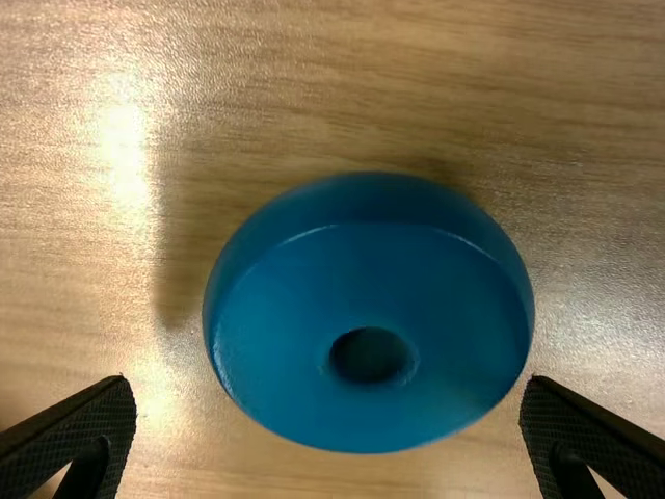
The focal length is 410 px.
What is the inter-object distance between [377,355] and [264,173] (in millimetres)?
43

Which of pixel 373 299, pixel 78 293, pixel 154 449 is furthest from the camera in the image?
pixel 154 449

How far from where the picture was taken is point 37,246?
0.296ft

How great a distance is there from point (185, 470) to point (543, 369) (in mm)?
118

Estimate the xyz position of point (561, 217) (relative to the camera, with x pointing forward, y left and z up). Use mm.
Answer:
(85, -50, 7)

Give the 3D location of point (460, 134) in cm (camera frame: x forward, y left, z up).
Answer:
(7.6, -2.5, 2.2)

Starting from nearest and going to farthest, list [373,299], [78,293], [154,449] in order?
1. [373,299]
2. [78,293]
3. [154,449]

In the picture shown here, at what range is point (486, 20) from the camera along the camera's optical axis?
6.6 cm

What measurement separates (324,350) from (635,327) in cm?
8.1

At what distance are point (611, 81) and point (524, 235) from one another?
0.03 metres

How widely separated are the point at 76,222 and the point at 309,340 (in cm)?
5.7

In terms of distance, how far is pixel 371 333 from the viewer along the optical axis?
7.8 cm

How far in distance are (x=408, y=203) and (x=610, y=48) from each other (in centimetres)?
4.4

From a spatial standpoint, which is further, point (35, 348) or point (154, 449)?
point (154, 449)

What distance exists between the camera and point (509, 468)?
13.3 centimetres

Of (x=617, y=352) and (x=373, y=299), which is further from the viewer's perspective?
(x=617, y=352)

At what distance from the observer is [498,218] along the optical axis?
0.09 metres

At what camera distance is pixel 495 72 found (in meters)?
0.07

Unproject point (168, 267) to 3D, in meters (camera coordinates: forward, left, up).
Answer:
(0.093, 0.036, -0.004)

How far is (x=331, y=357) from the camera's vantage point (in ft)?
0.26

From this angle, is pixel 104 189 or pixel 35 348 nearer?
pixel 104 189

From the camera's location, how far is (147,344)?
10.6cm

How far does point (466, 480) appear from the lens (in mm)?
137
